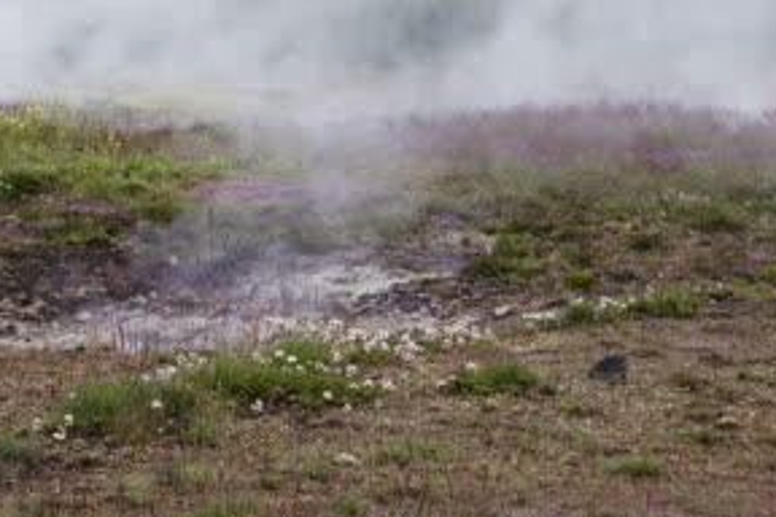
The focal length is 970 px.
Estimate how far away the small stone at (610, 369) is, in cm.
602.0
